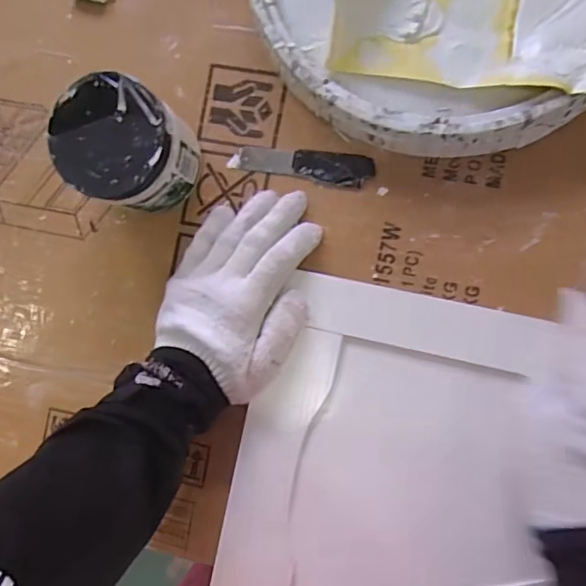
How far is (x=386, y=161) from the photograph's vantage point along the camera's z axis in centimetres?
38.1

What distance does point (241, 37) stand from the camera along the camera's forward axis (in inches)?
15.37

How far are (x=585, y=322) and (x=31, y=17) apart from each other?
0.472m

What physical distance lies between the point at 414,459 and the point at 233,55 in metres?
0.331

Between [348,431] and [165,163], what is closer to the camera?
[165,163]

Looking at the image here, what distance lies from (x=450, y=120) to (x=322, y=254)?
0.423ft

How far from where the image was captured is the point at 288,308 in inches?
14.14

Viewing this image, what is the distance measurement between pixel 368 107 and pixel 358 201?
0.068 m

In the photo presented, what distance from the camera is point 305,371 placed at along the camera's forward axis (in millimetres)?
379

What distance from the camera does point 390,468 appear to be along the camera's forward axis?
36.9 centimetres

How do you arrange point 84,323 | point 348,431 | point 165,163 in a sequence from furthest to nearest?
point 84,323 > point 348,431 > point 165,163

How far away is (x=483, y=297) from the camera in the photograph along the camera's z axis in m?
0.371

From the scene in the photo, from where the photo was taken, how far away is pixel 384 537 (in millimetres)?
366

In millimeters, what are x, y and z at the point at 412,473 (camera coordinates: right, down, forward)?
(85, 129, 363)

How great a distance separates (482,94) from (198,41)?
218mm

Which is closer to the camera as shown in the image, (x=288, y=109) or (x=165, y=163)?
(x=165, y=163)

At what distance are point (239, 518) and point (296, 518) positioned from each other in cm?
4.2

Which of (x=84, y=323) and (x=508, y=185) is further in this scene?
(x=84, y=323)

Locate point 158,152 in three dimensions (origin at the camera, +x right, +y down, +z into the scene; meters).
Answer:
(-0.087, -0.091, 0.329)

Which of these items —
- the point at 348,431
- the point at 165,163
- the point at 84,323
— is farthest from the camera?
the point at 84,323

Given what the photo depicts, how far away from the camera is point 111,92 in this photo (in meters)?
0.330

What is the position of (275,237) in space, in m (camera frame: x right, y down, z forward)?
(-0.013, -0.040, 0.368)

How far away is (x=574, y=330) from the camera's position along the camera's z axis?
1.047 feet
